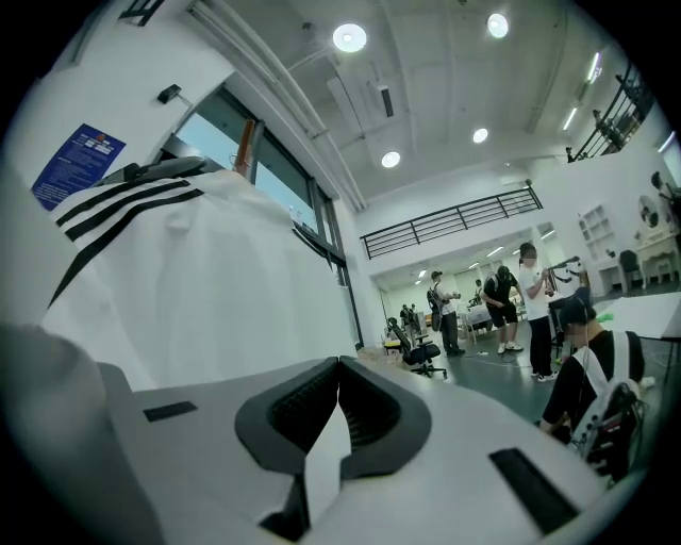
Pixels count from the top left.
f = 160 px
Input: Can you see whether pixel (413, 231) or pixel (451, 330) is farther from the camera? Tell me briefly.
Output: Pixel (413, 231) lies farther out.
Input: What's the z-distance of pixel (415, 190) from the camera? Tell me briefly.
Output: Pixel (415, 190) sits about 445 centimeters away.
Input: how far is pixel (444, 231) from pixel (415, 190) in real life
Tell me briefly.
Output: About 161 centimeters apart.
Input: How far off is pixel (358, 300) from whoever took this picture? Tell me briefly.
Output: Somewhere near 359 centimeters.
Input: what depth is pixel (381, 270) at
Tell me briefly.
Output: Somewhere near 461 centimeters.
